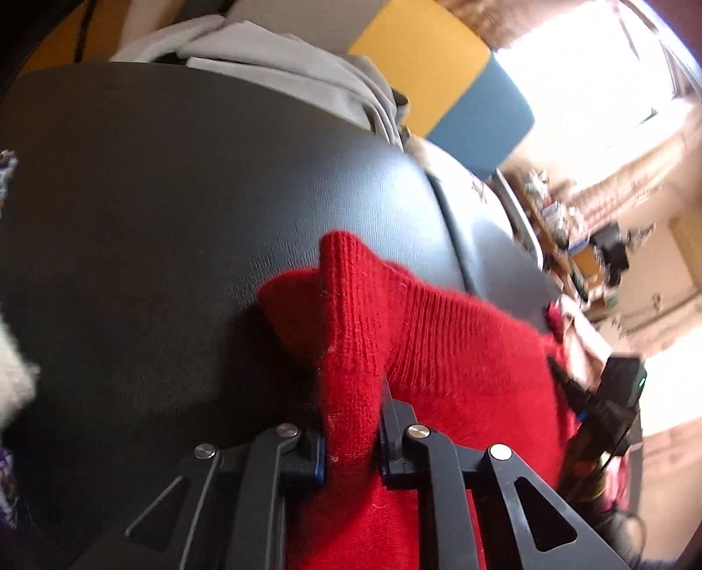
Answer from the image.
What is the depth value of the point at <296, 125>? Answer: About 225 mm.
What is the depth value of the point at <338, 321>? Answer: About 100 mm.
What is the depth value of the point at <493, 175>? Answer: About 929 mm.
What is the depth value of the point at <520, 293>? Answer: About 388 mm.
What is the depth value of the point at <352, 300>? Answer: About 107 mm.
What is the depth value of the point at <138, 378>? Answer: About 90 mm.
